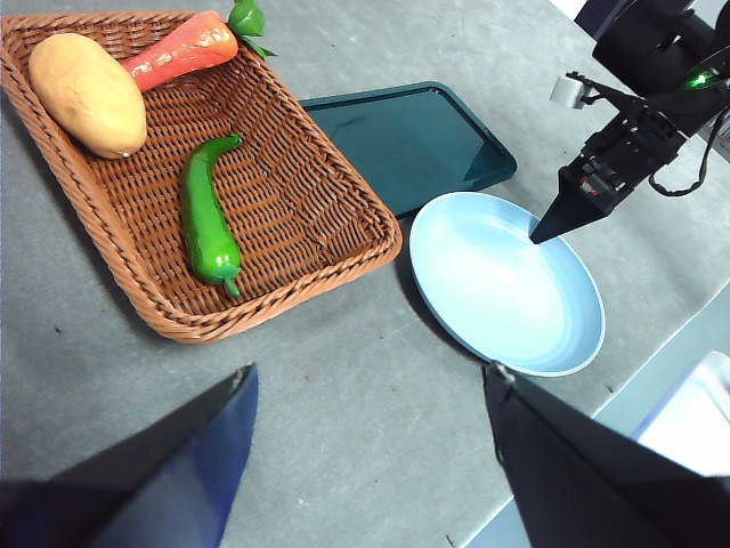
Query: To group a napkin with the dark-green pepper at (205, 218), which side of the photo, left or right, should it be placed on?
Result: left
Query: Suppose the potato is rotated so it points at the dark-green pepper at (205, 218). Does it then point right or left in the camera's view?
Result: right
Query: If the image is covered over from the top downward, is the dark-green pepper at (205, 218) hidden before the potato?
Result: no
Query: If the photo is trimmed a little at a time from the bottom, which of the dark-green pepper at (205, 218) or the potato gets cut off first?
Result: the dark-green pepper
Query: If the potato were pushed sideways toward the image's middle, would it go left or right?
Result: right
